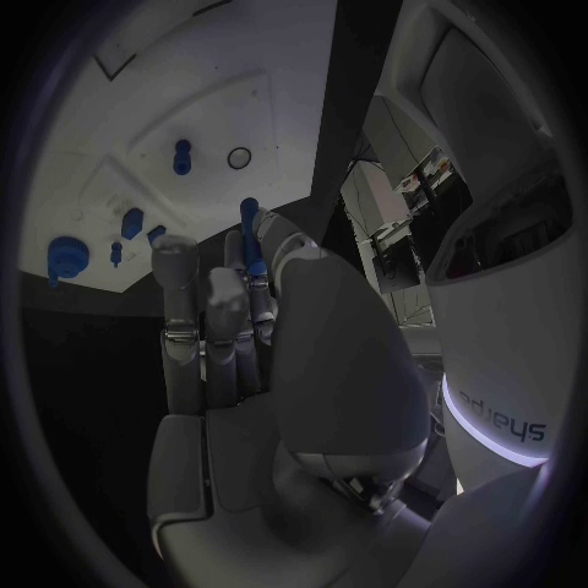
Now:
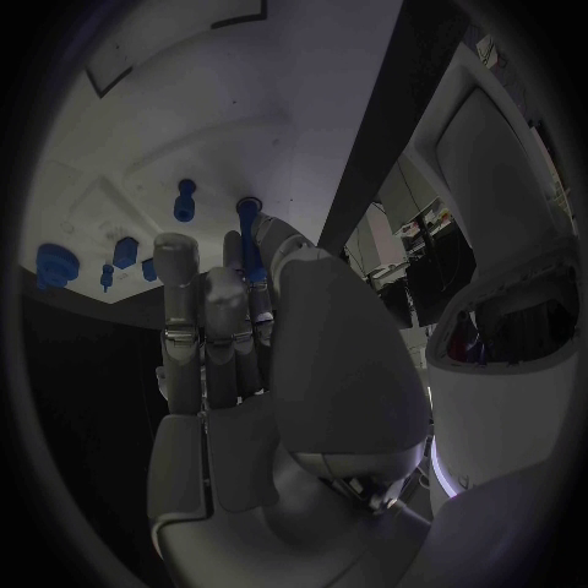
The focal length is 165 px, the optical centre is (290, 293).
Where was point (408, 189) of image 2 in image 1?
[404, 143]
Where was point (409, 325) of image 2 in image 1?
[417, 282]
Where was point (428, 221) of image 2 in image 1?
[427, 173]
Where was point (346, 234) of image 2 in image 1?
[338, 181]
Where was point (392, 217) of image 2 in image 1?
[390, 172]
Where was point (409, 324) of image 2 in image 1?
[417, 281]
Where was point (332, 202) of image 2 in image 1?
[317, 146]
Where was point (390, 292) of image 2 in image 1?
[395, 251]
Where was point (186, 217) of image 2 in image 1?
[184, 170]
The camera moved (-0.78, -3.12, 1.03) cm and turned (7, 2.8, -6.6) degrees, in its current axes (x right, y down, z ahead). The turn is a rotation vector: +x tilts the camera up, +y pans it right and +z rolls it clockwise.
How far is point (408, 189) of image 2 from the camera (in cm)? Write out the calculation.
Same point in image 1: (404, 143)
Lens distortion: too large to triangulate
Estimated depth ≈ 74.0 cm
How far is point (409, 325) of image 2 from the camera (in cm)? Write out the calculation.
Same point in image 1: (417, 282)
Lens distortion: too large to triangulate
Estimated depth ≈ 125.1 cm
